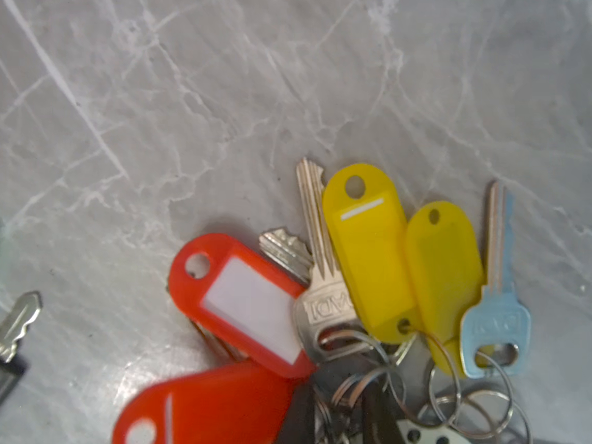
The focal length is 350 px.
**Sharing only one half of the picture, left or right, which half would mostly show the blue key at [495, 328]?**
right

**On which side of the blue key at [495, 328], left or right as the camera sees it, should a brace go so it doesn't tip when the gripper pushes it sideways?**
right

